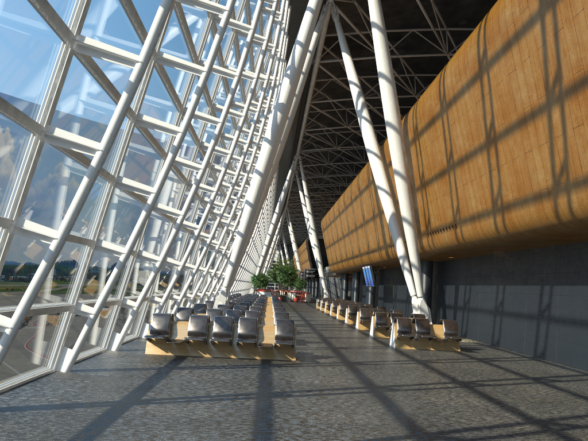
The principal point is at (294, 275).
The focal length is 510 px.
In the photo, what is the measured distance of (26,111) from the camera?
18.0 feet

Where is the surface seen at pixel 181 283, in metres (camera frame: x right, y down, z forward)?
(-4.09, 0.31, 18.46)

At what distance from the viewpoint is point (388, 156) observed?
2097 cm

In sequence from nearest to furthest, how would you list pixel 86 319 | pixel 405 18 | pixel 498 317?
pixel 86 319 → pixel 498 317 → pixel 405 18

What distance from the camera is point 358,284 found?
132ft

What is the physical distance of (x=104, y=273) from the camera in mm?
9674

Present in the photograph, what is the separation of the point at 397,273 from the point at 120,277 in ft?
69.9

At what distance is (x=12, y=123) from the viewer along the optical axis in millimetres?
5297

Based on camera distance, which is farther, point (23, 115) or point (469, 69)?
point (469, 69)

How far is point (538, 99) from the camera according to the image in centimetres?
990

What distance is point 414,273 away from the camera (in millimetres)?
18941

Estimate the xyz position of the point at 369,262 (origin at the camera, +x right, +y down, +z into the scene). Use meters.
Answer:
(4.38, -0.77, 29.34)

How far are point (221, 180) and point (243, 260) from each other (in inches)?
851

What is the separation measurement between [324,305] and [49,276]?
94.0ft

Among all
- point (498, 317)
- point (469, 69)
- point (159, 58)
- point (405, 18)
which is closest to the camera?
point (159, 58)

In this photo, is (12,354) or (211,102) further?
(211,102)

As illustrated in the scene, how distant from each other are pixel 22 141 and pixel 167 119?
5327 millimetres

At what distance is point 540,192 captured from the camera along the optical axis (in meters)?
10.5

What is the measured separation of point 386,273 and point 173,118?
23.4 metres

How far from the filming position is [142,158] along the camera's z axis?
32.0 feet

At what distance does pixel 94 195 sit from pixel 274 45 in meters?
11.1

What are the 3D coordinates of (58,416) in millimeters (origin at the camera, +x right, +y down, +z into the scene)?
(-2685, 1608, 5767)
